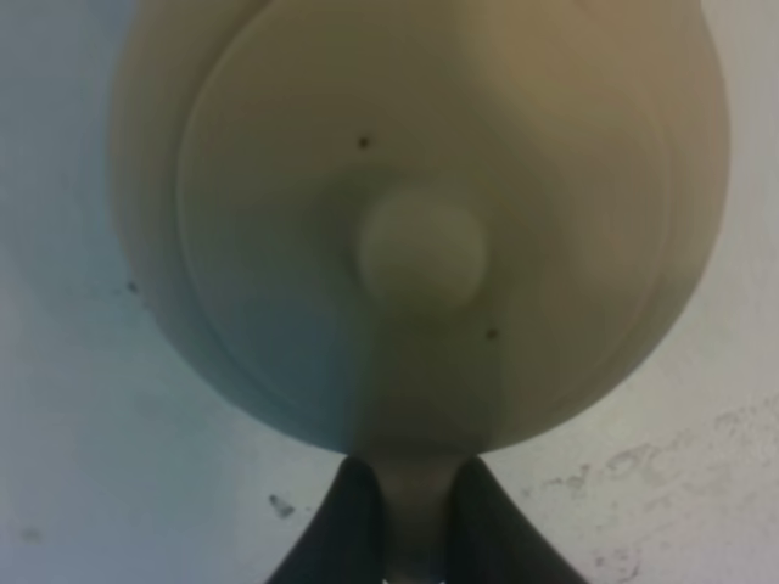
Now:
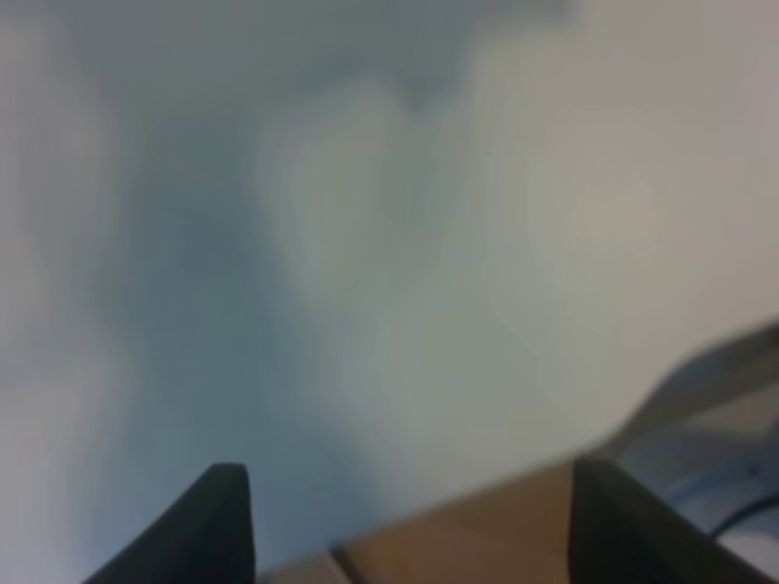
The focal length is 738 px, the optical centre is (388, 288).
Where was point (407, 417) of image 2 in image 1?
out of view
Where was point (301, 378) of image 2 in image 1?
out of view
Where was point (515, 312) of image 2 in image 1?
out of view
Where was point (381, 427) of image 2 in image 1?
out of view
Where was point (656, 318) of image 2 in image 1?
out of view
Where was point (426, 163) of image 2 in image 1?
out of view
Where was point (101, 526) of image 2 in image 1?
out of view
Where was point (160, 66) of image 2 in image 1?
out of view
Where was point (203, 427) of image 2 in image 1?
out of view
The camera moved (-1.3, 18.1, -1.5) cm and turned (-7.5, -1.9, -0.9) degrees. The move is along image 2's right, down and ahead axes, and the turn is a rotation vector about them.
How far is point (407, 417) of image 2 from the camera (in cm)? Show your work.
Match in image 1: out of view, so can't triangulate
Estimated depth ≈ 32.7 cm
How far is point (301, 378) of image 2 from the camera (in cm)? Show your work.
Match in image 1: out of view, so can't triangulate
Estimated depth ≈ 32.6 cm
